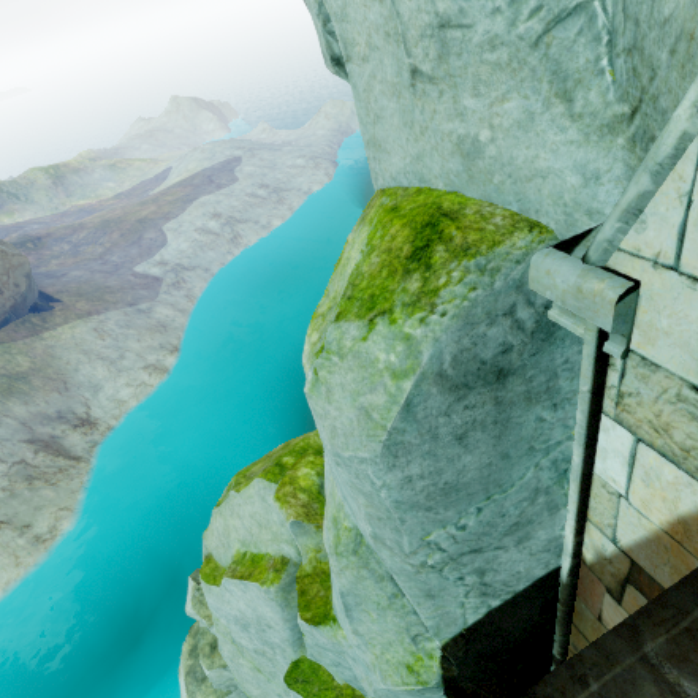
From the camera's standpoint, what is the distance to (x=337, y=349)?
10.3 feet

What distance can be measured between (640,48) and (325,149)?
199ft

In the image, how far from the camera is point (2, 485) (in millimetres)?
22257

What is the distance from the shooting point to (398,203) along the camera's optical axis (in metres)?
3.49

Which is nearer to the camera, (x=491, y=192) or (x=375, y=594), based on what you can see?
(x=491, y=192)

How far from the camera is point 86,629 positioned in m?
20.2

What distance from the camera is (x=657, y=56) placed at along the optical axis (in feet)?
6.42

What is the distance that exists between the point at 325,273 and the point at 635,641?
40151 millimetres

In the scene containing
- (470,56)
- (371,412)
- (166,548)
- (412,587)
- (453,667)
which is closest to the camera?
(470,56)

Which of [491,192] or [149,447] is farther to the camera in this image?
[149,447]

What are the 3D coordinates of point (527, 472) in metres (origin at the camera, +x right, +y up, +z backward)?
(1.30, -0.92, -3.72)

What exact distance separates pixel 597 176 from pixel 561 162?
0.62ft

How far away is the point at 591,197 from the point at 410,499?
6.87 feet

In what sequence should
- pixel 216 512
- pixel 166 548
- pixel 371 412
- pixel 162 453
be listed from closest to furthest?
pixel 371 412, pixel 216 512, pixel 166 548, pixel 162 453

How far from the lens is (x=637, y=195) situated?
1.73m

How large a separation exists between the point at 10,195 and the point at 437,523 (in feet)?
227

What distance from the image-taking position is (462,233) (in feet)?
9.69

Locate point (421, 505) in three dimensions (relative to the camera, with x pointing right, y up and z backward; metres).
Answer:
(0.50, -1.11, -3.50)

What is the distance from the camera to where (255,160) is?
5548 cm

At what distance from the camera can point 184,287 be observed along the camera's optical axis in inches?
1515

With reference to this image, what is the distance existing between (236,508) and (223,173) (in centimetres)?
4880

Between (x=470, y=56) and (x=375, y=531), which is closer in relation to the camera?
(x=470, y=56)

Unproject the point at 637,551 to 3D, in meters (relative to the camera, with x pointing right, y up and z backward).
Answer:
(1.42, -1.01, -2.51)
